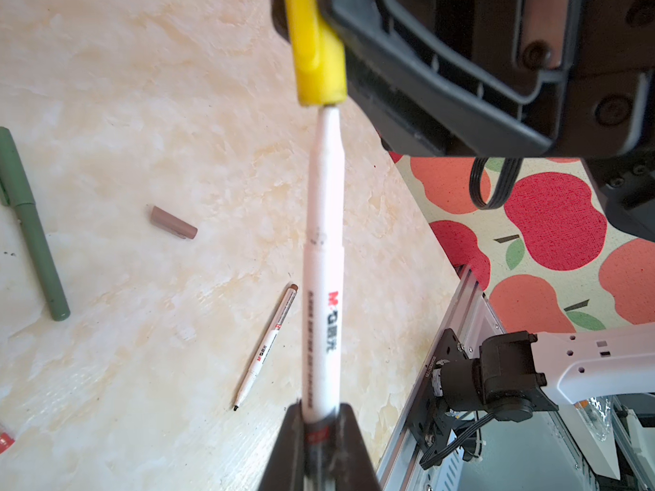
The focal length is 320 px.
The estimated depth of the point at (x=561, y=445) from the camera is 74.0 cm.
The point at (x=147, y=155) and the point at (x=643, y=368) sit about 52.2 cm from each other.
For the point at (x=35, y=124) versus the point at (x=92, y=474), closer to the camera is the point at (x=92, y=474).
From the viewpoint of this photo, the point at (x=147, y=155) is 30.3 cm away.
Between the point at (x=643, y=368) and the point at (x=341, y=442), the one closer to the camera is the point at (x=341, y=442).
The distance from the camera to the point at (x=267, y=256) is 36.1 cm.
